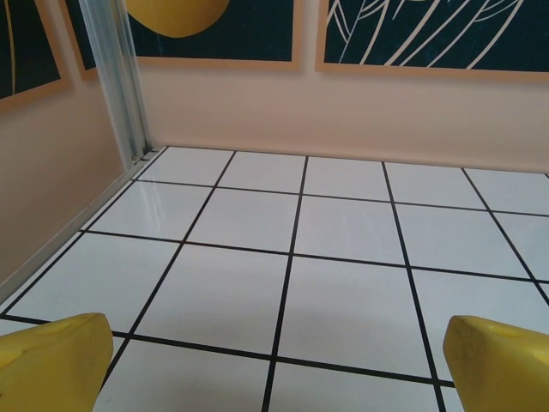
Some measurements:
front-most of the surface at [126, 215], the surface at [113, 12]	the surface at [126, 215]
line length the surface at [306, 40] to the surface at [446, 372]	39 cm
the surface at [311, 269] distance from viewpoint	28 cm
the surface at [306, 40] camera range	43 cm
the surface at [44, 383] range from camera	7 cm
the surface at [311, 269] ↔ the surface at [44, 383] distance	23 cm
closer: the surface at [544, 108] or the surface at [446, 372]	the surface at [446, 372]
